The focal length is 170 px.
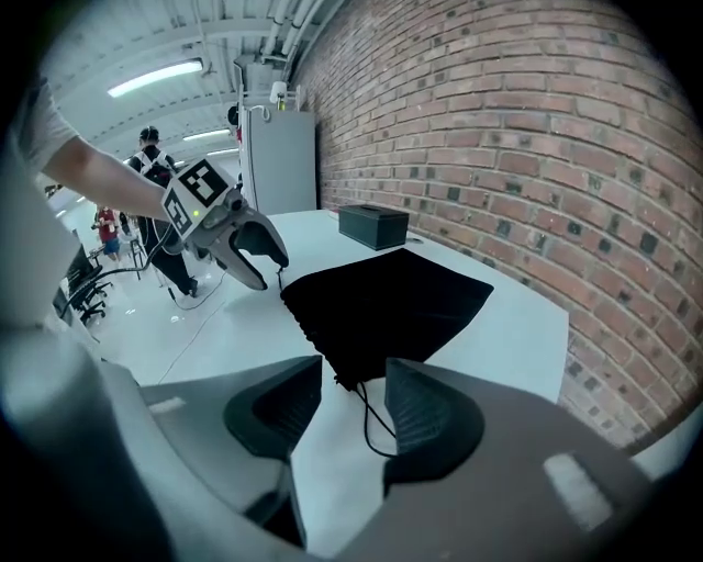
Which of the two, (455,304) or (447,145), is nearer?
(455,304)

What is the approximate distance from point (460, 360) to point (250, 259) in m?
0.476

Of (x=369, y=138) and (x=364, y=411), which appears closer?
(x=364, y=411)

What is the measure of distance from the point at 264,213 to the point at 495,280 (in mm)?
1421

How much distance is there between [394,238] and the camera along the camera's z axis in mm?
457

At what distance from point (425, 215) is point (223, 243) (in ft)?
1.978

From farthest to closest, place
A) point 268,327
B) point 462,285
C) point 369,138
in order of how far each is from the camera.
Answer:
point 369,138 > point 462,285 > point 268,327

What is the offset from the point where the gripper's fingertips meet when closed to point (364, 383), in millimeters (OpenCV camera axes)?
(17, 50, 41)

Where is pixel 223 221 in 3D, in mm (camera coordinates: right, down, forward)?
(-179, -80, 186)

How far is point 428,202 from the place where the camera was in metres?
0.529

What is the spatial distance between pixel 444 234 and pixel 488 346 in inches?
17.08

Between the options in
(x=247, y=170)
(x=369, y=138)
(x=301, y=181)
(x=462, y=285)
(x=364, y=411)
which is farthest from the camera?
(x=301, y=181)

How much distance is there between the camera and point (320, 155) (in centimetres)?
118.4

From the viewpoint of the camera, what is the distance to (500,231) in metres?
0.353

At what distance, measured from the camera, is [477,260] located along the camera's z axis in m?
0.436

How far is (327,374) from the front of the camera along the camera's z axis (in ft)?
0.510

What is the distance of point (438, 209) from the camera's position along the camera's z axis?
505 millimetres

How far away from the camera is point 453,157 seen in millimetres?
397

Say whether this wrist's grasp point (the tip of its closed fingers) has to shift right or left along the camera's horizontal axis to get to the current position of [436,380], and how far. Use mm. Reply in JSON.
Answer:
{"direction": "right", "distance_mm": 44}

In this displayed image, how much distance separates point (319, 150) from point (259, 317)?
150.3 cm

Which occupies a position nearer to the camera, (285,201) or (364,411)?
(364,411)

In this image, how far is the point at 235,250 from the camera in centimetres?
20.3

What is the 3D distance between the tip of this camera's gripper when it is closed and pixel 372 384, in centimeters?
7.0

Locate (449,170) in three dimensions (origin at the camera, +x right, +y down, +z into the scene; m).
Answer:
(0.298, -0.340, 0.424)

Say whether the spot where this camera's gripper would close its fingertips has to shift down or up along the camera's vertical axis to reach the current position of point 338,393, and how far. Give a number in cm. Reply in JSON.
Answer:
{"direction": "down", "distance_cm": 5.6}

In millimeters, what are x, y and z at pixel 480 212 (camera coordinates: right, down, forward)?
(359, -190, 388)

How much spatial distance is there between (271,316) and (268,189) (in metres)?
1.242
